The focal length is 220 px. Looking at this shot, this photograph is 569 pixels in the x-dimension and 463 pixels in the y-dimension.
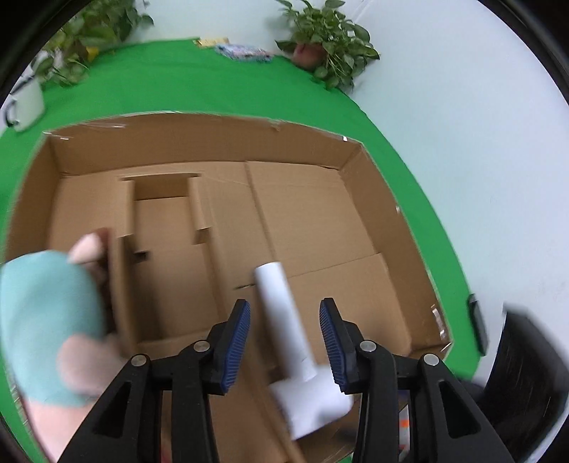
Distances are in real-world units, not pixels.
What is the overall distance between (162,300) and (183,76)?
1.927ft

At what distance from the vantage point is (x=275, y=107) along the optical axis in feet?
1.60

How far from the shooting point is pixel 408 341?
30.0cm

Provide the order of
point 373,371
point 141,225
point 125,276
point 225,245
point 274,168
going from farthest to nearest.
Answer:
point 274,168 → point 225,245 → point 141,225 → point 125,276 → point 373,371

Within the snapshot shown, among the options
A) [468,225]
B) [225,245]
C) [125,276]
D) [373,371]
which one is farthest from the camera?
[468,225]

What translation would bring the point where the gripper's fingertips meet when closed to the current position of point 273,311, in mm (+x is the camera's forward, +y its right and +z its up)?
(78, -11, -29)

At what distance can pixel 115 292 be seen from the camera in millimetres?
118

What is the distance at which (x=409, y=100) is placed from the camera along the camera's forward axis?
598mm

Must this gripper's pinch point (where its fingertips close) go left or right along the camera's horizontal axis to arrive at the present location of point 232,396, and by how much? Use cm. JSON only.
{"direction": "left", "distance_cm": 4.1}

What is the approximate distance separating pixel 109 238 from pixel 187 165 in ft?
0.60

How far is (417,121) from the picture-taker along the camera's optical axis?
1.968 ft

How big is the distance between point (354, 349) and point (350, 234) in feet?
0.95

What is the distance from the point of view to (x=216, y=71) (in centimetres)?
47.6

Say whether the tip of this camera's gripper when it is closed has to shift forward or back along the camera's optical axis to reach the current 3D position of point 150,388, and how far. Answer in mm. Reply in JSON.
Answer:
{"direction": "back", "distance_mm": 78}

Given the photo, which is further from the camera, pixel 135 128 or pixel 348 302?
pixel 348 302

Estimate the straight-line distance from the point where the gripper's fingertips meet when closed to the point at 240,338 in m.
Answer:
0.05

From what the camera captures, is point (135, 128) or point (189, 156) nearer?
point (135, 128)

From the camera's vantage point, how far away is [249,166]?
31.6cm

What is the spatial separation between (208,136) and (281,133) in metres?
0.10

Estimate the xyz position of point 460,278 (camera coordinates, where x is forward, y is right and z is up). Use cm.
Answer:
(52.3, 55.9, -10.3)

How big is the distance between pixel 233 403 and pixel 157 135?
300 millimetres

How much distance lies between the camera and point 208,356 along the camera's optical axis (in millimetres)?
71

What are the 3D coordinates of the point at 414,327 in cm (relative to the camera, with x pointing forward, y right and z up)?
(29.9, 21.5, -13.4)

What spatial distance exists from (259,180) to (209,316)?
0.693 feet

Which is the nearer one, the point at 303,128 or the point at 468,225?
the point at 303,128

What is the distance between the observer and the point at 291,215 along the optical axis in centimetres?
31.0

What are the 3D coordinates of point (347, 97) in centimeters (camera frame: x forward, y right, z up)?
(81.2, 29.3, 69.3)
